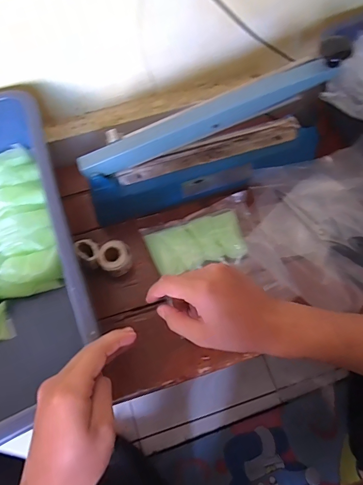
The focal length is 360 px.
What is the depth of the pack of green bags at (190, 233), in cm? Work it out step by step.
Opposite edges: (152, 260), (253, 221)
Actual span ≈ 17.3 cm
Span in pixels = sqrt((253 - 152)^2 + (260 - 221)^2) = 108 px
Distance = focal length * actual span / span in pixels = 360 * 17.3 / 108 = 57.7 cm
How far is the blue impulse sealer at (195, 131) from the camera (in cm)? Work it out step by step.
Opposite edges: (83, 175), (351, 46)
Actual span ≈ 45.8 cm
Span in pixels = sqrt((351 - 83)^2 + (175 - 46)^2) = 297 px
Distance = focal length * actual span / span in pixels = 360 * 45.8 / 297 = 55.5 cm
